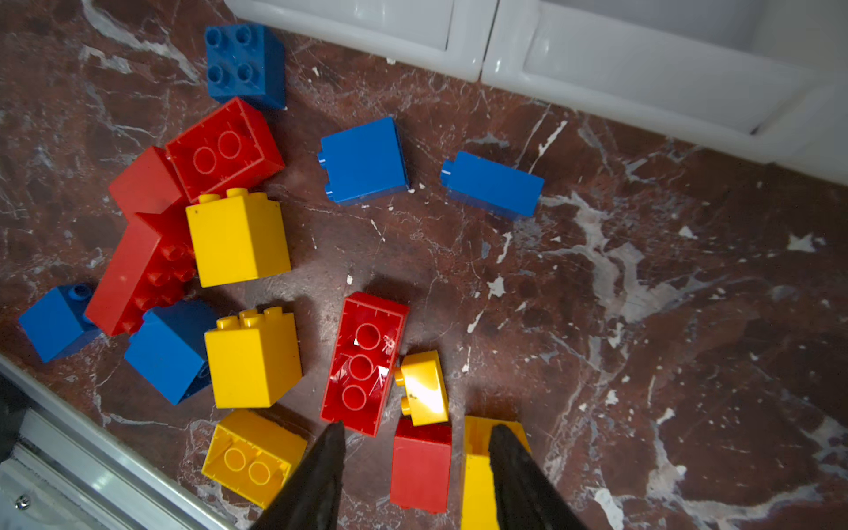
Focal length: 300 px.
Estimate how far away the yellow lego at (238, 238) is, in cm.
14.2
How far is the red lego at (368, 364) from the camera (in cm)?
15.5
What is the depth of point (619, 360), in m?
0.158
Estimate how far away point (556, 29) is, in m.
0.109
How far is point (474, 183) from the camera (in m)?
0.129
